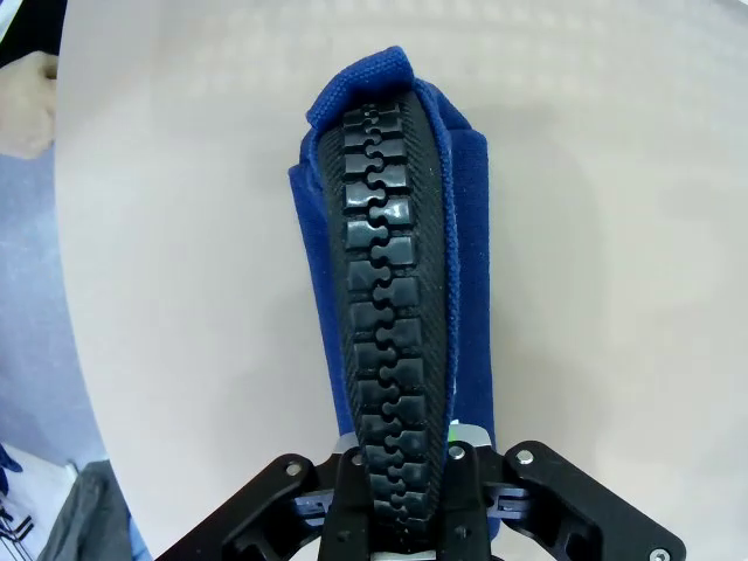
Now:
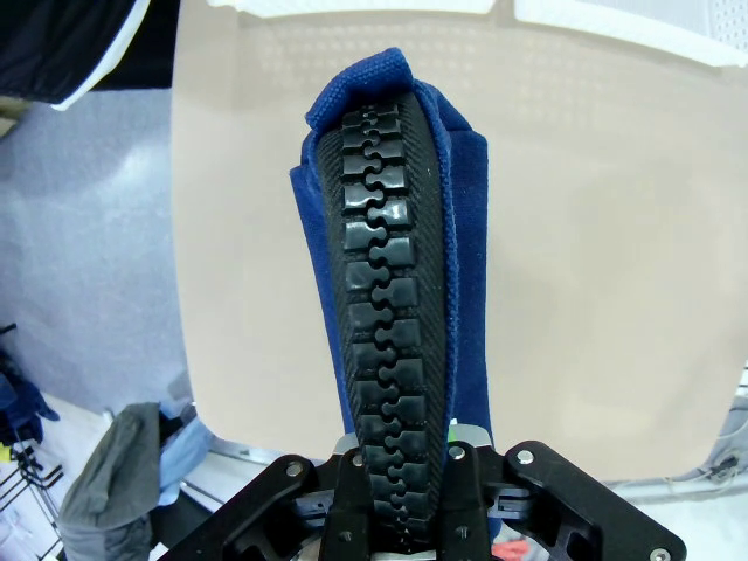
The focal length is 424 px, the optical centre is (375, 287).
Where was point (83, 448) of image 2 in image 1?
[50, 500]
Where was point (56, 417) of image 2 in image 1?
[19, 468]
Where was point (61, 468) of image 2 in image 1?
[30, 519]
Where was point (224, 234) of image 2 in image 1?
[151, 336]
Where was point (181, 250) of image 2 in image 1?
[87, 359]
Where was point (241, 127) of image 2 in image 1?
[164, 137]
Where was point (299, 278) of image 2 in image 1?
[293, 414]
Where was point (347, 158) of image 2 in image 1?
on the gripper
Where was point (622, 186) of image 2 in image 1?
out of view
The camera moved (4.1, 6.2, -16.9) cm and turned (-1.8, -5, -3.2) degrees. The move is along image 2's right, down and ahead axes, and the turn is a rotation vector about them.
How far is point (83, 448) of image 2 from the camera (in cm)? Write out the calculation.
Same point in image 1: (50, 500)
Lens distortion: too large to triangulate
Depth ≈ 194.0 cm
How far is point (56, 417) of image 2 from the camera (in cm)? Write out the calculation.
Same point in image 1: (19, 468)
Lens distortion: too large to triangulate
Depth ≈ 191.9 cm
